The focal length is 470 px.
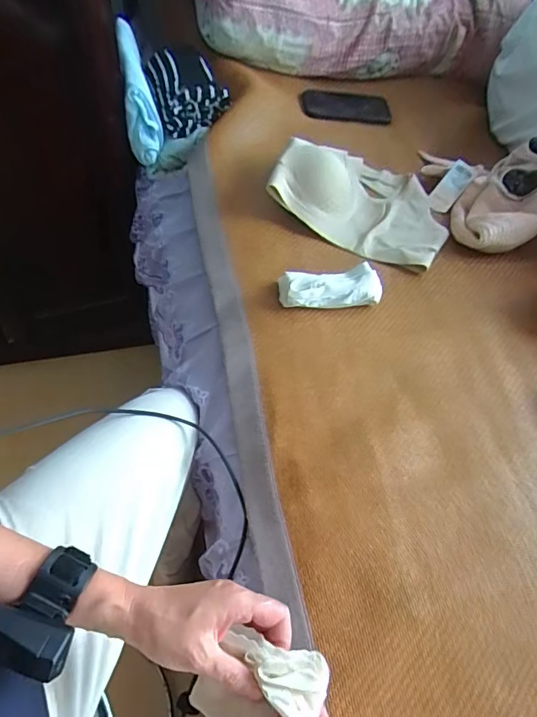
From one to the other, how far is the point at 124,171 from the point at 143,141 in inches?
4.56

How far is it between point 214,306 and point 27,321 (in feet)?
2.121

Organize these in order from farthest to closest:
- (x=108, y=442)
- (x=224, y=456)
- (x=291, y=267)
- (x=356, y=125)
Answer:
(x=356, y=125), (x=291, y=267), (x=224, y=456), (x=108, y=442)

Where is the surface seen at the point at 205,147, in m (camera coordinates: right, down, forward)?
(-0.116, -0.361, 0.883)

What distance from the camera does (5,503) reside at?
1.477 ft

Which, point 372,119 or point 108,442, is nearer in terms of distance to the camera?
point 108,442

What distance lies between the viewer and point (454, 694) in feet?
1.373

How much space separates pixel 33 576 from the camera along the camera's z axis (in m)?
0.316

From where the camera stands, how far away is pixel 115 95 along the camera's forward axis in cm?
82.5

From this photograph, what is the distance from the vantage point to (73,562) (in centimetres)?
32.7

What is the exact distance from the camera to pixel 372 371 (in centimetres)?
63.6

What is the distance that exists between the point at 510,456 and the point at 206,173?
647 mm

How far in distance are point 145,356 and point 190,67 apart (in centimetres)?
63.8

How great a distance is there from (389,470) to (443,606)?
15.1 cm

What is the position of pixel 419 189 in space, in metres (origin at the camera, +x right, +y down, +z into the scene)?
(0.254, -0.278, 0.878)

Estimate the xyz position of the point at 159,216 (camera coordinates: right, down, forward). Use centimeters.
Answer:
(-19.5, -23.9, 85.5)

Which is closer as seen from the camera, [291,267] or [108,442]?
[108,442]

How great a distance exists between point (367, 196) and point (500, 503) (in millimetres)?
548

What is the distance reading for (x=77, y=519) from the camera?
461 mm

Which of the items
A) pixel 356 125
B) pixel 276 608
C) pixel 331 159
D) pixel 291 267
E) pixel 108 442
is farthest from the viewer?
pixel 356 125

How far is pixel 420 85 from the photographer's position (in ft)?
3.663

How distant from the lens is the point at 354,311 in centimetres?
69.8

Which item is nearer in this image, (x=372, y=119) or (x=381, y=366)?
(x=381, y=366)
